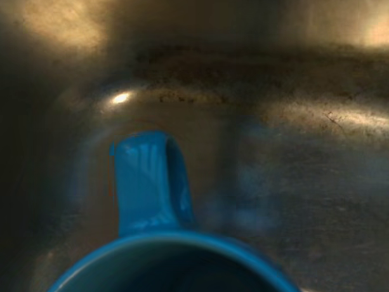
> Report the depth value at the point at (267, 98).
about 209 mm
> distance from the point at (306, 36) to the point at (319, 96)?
about 36 mm
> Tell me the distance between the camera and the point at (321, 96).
about 204 mm
